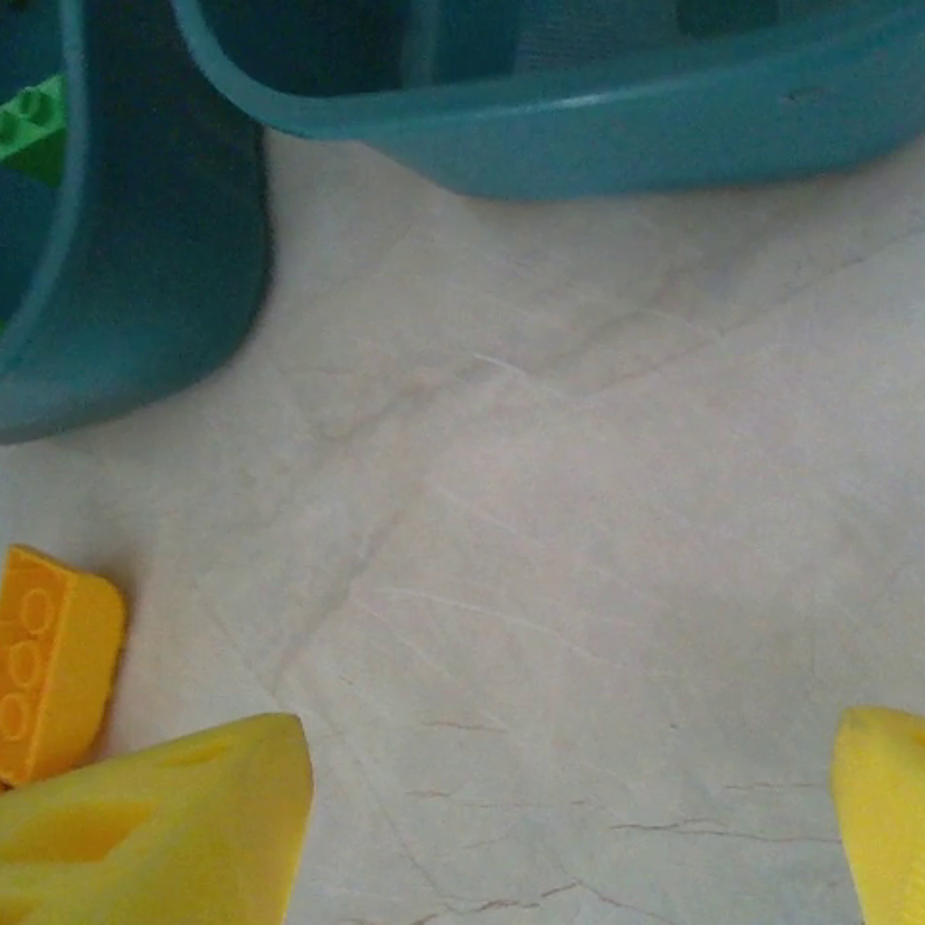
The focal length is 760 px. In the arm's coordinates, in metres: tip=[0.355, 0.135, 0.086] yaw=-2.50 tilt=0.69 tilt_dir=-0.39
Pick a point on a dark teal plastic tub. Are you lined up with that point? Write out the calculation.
Dark teal plastic tub: pixel (502, 97)
Spot straight below the gripper: (701, 670)
Error right in the picture ≈ -0.011 m
Error up in the picture ≈ 0.092 m
Picture right, in the arm's axes = (cos(yaw), sin(yaw)) = (cos(-2.50), sin(-2.50)) = (-0.801, -0.598)
Picture up, in the arm's axes = (-sin(yaw), cos(yaw)) = (0.598, -0.801)
Move = error right × picture right + error up × picture up = -0.011 × (-0.801, -0.598) + 0.092 × (0.598, -0.801) = (0.064, -0.067) m
Target = tip + move = (0.355, 0.135) + (0.064, -0.067) = (0.419, 0.068) m
Length of the move = √(0.064² + (-0.067)²) = 0.093 m
Lined up (within 0.02 m)? 0.093 ≥ 0.02, so no
